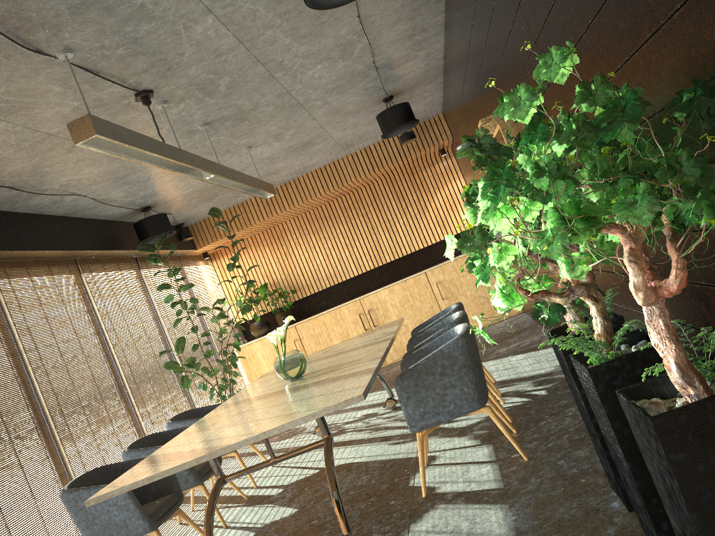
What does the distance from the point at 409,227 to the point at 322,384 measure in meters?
6.92

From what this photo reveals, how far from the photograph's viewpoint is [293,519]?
4817 millimetres

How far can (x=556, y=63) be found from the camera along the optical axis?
6.03 ft

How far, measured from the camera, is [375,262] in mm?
11229

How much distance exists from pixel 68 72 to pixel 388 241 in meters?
7.61

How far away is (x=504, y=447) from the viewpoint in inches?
177

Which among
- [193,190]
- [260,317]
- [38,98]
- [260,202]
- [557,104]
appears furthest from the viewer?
[260,317]

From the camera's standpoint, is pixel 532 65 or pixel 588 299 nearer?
pixel 588 299

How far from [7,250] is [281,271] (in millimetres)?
5887

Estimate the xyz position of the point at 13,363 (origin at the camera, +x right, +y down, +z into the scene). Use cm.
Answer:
(-319, 88, 574)

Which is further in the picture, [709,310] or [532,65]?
[532,65]

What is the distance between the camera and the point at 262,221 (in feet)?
33.9

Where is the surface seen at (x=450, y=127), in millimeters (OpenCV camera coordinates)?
(1444, -2196, 9665)

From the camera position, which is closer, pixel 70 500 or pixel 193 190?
pixel 70 500

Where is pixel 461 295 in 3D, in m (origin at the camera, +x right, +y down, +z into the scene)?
(1.75, 0.47, 10.45)

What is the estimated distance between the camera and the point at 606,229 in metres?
1.77

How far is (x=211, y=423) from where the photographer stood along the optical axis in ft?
16.0

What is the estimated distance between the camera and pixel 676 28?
1795 millimetres

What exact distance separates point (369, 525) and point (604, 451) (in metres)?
1.78

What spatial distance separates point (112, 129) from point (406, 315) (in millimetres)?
7354

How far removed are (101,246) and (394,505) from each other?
5106mm

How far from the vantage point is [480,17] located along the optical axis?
430 cm

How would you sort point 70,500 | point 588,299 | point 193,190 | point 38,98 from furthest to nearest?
point 193,190 → point 70,500 → point 38,98 → point 588,299
